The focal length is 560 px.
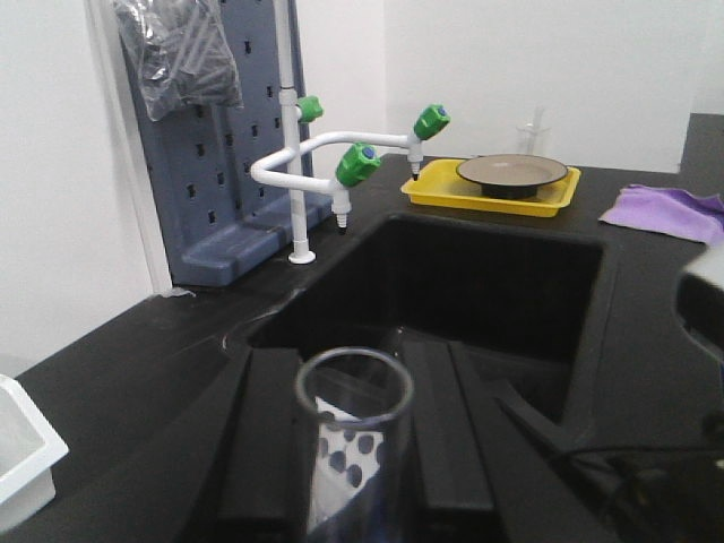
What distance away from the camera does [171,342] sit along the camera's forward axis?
73.7cm

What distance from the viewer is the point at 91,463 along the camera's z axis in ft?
1.80

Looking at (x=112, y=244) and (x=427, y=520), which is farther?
(x=112, y=244)

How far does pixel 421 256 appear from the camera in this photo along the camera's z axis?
1.07 m

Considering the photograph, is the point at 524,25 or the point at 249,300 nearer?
the point at 249,300

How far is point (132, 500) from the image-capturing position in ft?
0.23

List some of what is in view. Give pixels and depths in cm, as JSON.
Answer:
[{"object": "test tube", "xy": [352, 475], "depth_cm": 9.4}]

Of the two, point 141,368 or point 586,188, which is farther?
point 586,188

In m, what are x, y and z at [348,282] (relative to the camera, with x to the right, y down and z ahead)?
(-0.001, 0.057, 0.970)

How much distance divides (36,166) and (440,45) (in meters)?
0.99

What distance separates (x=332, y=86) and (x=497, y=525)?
1228 millimetres

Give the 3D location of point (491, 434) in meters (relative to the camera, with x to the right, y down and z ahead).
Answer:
(0.023, 0.030, 0.090)

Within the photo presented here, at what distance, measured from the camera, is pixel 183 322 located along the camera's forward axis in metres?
0.78

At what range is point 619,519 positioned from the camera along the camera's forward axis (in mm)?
429

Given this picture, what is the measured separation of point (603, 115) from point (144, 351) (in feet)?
3.48

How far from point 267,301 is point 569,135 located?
849 mm

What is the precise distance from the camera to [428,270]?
3.526ft

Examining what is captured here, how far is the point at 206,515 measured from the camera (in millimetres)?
73
